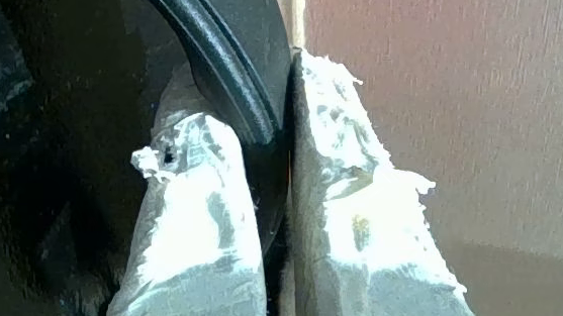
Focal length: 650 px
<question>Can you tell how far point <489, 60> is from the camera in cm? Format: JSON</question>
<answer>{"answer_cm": 39.0}</answer>
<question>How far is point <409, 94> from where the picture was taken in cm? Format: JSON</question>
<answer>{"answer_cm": 42.3}</answer>
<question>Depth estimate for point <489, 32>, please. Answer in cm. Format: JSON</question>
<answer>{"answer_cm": 38.3}</answer>
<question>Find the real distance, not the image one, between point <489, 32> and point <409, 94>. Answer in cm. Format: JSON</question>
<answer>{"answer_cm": 6.3}</answer>
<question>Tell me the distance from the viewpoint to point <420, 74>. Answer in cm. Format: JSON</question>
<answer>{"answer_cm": 41.3}</answer>
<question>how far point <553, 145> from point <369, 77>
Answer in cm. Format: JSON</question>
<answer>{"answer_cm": 11.5}</answer>
